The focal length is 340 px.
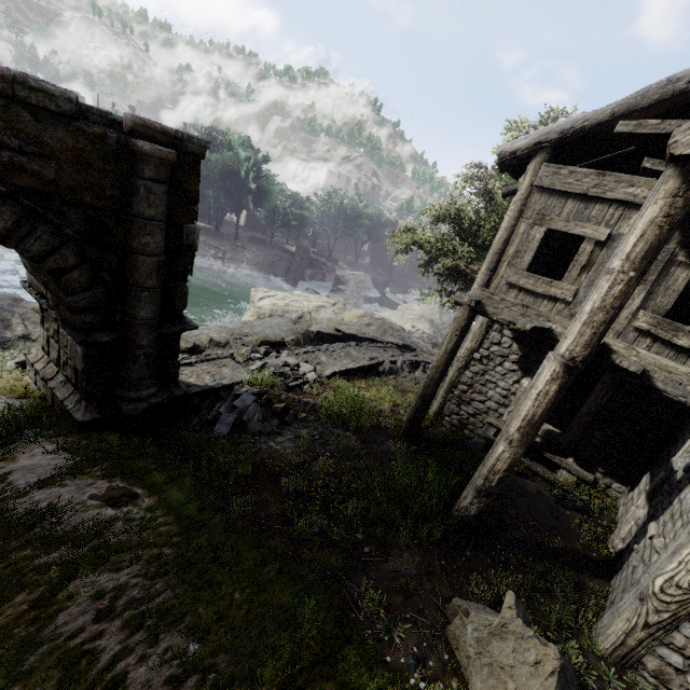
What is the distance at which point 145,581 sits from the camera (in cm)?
404

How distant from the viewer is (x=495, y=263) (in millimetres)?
7703

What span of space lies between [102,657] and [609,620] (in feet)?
19.7

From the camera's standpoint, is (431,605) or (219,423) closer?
(431,605)

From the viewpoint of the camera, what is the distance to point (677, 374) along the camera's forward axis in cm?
581

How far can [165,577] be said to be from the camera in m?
4.13

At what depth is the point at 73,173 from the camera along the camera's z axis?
5.25 metres

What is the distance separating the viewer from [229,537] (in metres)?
4.91

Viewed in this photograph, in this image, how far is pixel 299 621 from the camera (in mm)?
3891

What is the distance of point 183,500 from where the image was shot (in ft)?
17.7

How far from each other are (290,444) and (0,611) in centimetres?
513

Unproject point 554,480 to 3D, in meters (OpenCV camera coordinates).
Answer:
(5.18, 3.34, 8.52)

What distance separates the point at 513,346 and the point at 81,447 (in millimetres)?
10148

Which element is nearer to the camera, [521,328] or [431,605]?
[431,605]

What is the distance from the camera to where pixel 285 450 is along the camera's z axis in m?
7.87

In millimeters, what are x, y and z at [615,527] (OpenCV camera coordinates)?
(5630, 3809, 7191)

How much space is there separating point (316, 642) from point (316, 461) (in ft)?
12.1

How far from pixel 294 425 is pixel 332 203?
56374 mm

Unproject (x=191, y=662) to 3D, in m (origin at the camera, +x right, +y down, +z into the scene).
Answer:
(-1.50, 3.11, 3.38)

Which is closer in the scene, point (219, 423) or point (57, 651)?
point (57, 651)

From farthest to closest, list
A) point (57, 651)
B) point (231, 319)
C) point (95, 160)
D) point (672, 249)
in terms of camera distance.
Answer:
point (231, 319) > point (672, 249) > point (95, 160) > point (57, 651)

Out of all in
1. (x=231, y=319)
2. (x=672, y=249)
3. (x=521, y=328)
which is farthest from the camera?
(x=231, y=319)

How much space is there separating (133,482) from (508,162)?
30.6 ft
